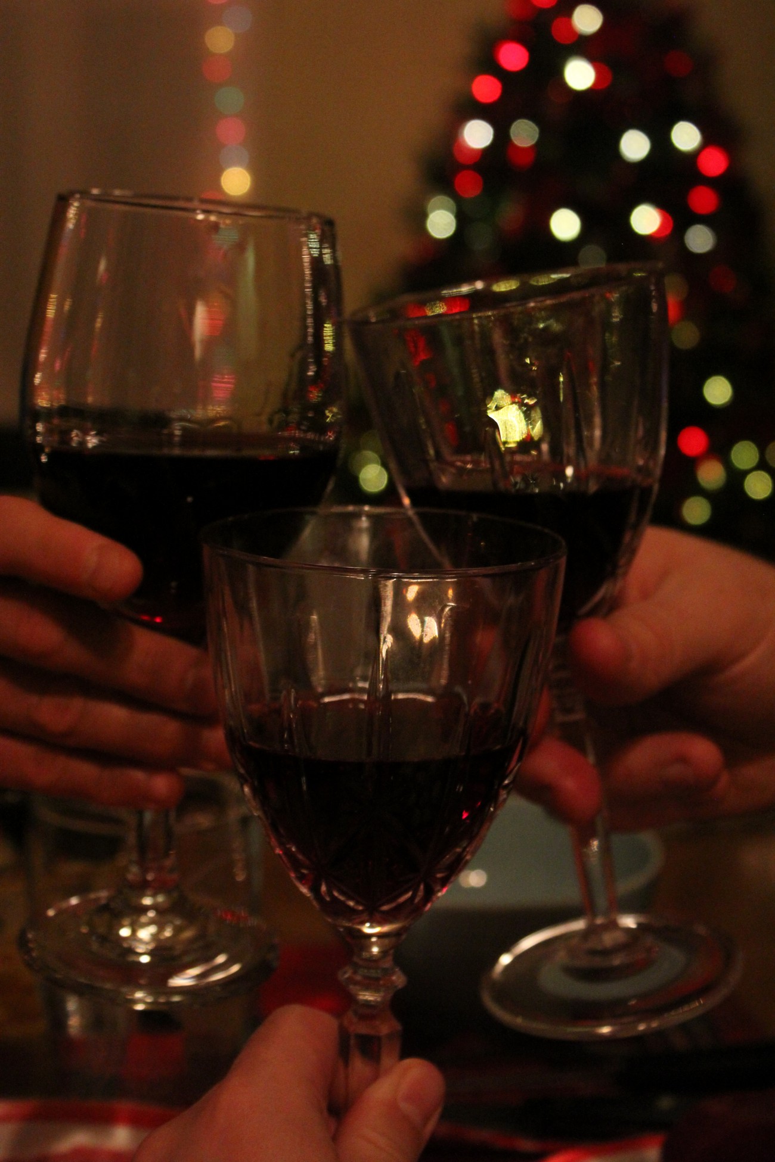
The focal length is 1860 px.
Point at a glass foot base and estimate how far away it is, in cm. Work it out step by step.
Location: (149, 972)
Opposite edges: (19, 945), (275, 961)
Size in pixels = √((275 − 19)² + (961 − 945)²) = 256 px
Actual size ≈ 6.5 cm
Distance from the camera = focal length × actual size / size in pixels = 1860 × 6.5 / 256 = 47.2 cm
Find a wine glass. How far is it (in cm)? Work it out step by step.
Location: (156, 465)
Opposite edges: (145, 999), (191, 203)
Size in pixels = √((191 − 145)² + (999 − 203)²) = 797 px
Actual size ≈ 19.0 cm
Distance from the camera = focal length × actual size / size in pixels = 1860 × 19.0 / 797 = 44.3 cm
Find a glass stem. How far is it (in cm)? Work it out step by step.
Location: (598, 828)
Opposite edges: (558, 637), (607, 944)
Size in pixels = √((607 − 558)² + (944 − 637)²) = 311 px
Actual size ≈ 8.3 cm
Distance from the camera = focal length × actual size / size in pixels = 1860 × 8.3 / 311 = 49.6 cm
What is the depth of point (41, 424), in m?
0.448
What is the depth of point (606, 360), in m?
0.450
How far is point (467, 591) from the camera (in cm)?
36.1
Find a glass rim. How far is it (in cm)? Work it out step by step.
Location: (377, 570)
Opposite edges: (199, 536), (566, 550)
Size in pixels = √((566 − 199)² + (550 − 536)²) = 367 px
Actual size ≈ 7.2 cm
Distance from the camera = focal length × actual size / size in pixels = 1860 × 7.2 / 367 = 36.5 cm
